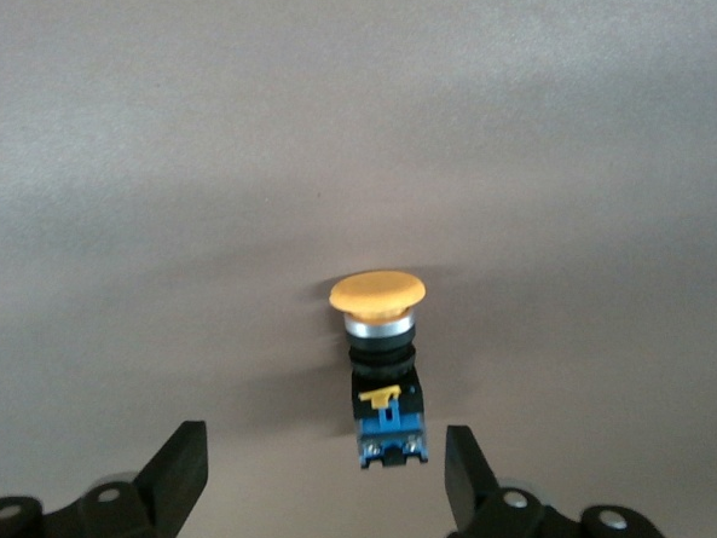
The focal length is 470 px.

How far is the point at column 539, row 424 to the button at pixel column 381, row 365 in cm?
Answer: 9.7
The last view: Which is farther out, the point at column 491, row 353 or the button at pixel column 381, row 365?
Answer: point at column 491, row 353
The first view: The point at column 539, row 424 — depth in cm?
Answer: 22.9
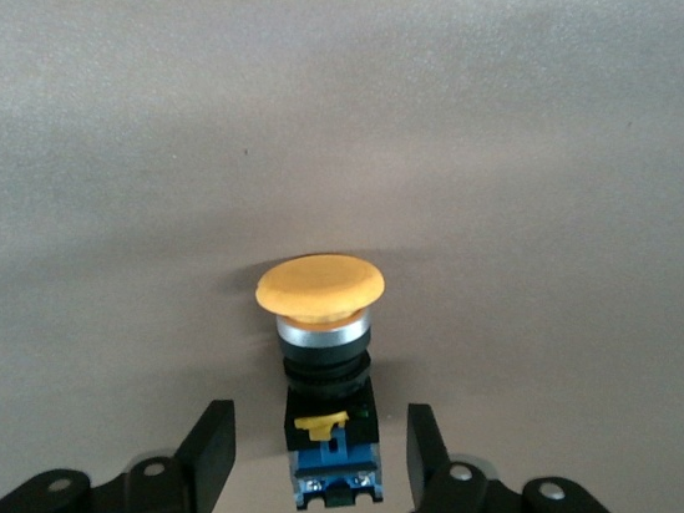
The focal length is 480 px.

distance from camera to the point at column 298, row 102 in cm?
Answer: 14.6
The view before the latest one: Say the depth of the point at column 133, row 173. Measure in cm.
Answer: 19.3
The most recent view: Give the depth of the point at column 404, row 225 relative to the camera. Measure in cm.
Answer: 16.0
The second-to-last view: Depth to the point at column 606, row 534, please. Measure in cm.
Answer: 9.4
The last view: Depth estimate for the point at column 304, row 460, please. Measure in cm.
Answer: 15.0
